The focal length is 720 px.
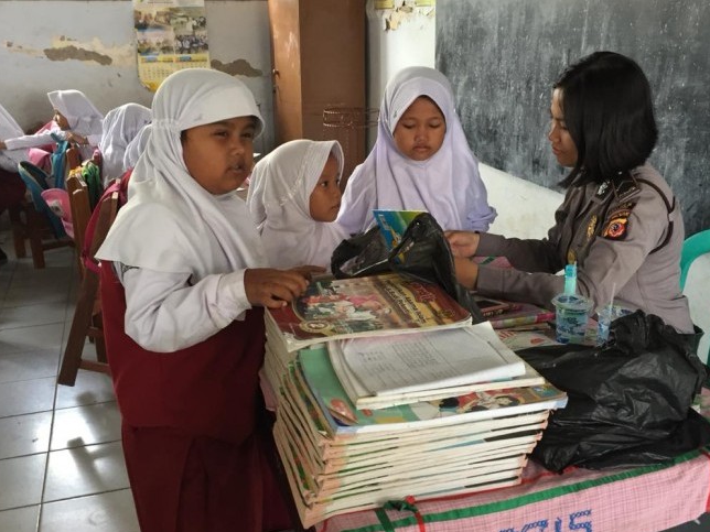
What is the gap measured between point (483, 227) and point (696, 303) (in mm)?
722

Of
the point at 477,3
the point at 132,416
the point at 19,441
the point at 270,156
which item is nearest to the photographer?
the point at 132,416

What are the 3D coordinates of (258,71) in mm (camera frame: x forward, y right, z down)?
(5934, -789, -1598)

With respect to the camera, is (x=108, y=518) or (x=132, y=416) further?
(x=108, y=518)

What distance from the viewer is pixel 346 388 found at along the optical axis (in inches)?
36.8

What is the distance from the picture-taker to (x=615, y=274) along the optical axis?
1.49 metres

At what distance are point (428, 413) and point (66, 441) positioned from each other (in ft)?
6.93

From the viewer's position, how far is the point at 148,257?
134cm

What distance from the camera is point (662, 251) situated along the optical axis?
5.16 feet

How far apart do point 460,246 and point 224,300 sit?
72 cm

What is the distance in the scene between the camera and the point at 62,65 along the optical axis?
18.3ft

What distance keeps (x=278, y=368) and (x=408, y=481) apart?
298 millimetres

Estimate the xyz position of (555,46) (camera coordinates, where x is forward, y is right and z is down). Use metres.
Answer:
(2.78, 0.77, -0.85)

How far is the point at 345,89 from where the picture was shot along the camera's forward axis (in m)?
5.09

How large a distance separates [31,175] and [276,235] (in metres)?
2.50

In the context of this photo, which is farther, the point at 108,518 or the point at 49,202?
the point at 49,202

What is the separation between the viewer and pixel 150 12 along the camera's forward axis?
557 centimetres

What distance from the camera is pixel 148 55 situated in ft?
18.6

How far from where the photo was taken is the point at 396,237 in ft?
4.47

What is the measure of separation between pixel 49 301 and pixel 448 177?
8.88 feet

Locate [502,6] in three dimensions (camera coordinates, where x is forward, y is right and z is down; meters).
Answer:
(3.16, 0.64, -1.14)

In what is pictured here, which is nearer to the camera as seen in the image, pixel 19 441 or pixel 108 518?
pixel 108 518

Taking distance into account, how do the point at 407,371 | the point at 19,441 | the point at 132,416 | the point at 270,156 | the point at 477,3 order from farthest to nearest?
the point at 477,3 > the point at 19,441 > the point at 270,156 > the point at 132,416 > the point at 407,371
